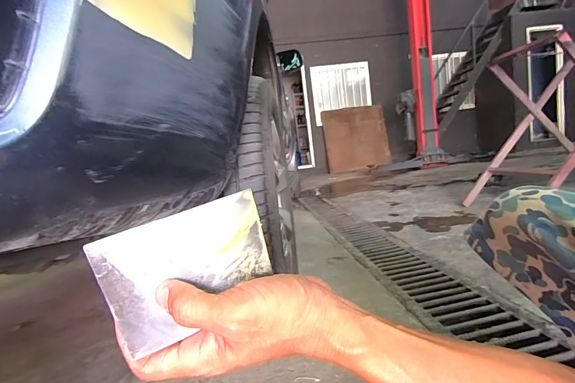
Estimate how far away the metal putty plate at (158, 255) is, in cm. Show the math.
Endpoints: (105, 301), (266, 244)
Real size ≈ 12.4 cm
Size in pixels = sqrt((266 - 105)^2 + (301 - 244)^2) = 171 px
Focal length ≈ 330 px
Depth = focal length * real size / size in pixels = 330 * 12.4 / 171 = 23.9 cm
